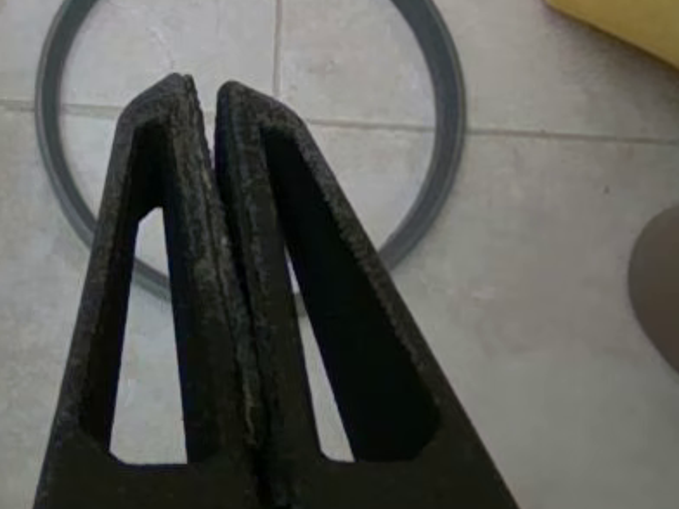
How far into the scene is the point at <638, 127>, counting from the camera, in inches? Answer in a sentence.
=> The point at <638, 127> sits about 27.7in away.
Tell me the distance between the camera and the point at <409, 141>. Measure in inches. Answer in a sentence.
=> It's roughly 26.7in from the lens.
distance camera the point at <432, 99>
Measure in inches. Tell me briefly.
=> Roughly 26.9in from the viewpoint.
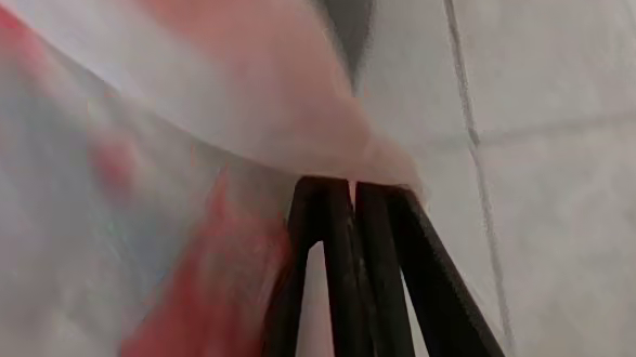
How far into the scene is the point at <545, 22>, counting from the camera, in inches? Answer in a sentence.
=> The point at <545, 22> sits about 12.9in away.
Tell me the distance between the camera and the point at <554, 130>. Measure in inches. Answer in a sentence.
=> It's roughly 13.8in from the lens.
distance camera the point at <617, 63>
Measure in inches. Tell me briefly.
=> Roughly 13.0in from the viewpoint.
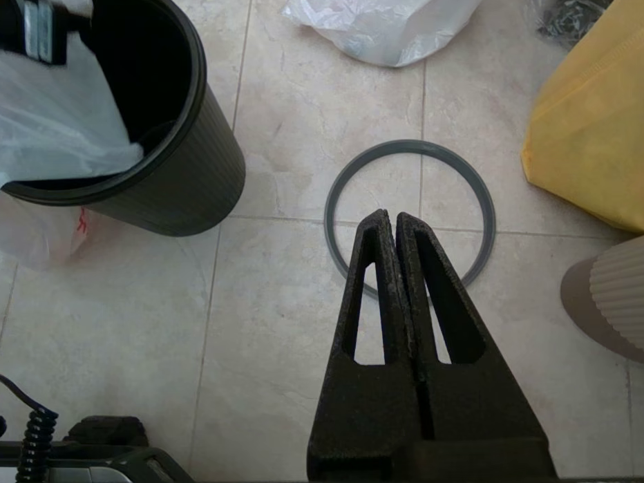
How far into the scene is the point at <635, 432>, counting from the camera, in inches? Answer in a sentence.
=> The point at <635, 432> sits about 22.3in away.
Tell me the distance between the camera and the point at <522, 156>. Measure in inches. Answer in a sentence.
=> It's roughly 25.5in from the lens.
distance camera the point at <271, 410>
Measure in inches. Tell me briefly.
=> Roughly 24.7in from the viewpoint.
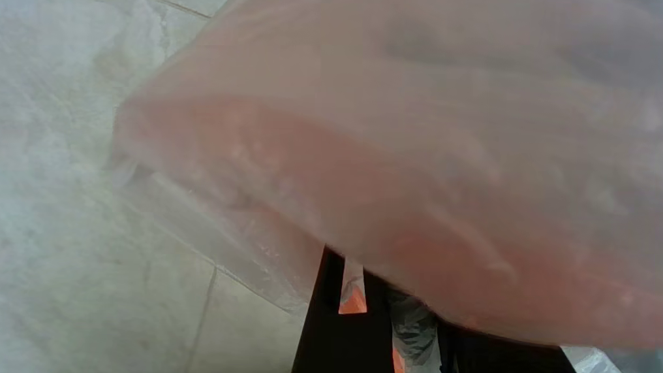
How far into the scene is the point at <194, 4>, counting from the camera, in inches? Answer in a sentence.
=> The point at <194, 4> sits about 12.1in away.
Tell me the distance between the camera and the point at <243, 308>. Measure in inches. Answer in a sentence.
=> It's roughly 18.3in from the lens.
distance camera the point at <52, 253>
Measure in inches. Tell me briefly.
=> Roughly 17.1in from the viewpoint.
